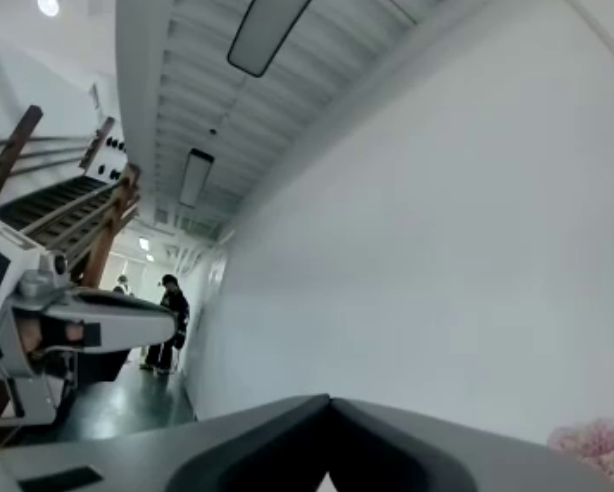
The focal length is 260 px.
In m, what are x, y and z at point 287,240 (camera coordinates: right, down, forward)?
(-0.116, -0.031, 1.519)

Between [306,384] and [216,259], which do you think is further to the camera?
[216,259]

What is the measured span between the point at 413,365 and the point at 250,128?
2.168m

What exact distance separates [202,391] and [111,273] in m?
4.659

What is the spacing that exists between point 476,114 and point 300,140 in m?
1.535

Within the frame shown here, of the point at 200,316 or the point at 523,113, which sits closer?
the point at 523,113

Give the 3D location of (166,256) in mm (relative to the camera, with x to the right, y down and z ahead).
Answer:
(-3379, 213, 5899)

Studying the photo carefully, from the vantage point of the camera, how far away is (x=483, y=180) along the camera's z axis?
0.537 m

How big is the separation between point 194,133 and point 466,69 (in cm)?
233.5

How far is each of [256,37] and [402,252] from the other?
3.609 ft

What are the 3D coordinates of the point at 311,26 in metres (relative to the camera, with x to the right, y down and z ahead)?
(0.003, -1.201, 1.207)

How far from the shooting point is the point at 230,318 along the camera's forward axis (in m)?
2.146

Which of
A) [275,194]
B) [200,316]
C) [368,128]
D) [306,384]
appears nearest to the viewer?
[306,384]

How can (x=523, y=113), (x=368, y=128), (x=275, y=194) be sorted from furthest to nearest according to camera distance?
(x=275, y=194) > (x=368, y=128) > (x=523, y=113)

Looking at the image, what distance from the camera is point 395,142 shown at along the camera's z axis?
2.943 ft

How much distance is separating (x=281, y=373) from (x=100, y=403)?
2465mm

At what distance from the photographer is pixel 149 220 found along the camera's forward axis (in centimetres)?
451.6

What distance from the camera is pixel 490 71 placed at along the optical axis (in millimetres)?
583

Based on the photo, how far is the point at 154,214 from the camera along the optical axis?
167.39 inches

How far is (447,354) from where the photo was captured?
483mm

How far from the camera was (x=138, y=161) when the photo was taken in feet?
8.184

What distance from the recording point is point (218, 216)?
3670 mm

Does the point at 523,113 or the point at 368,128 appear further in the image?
the point at 368,128
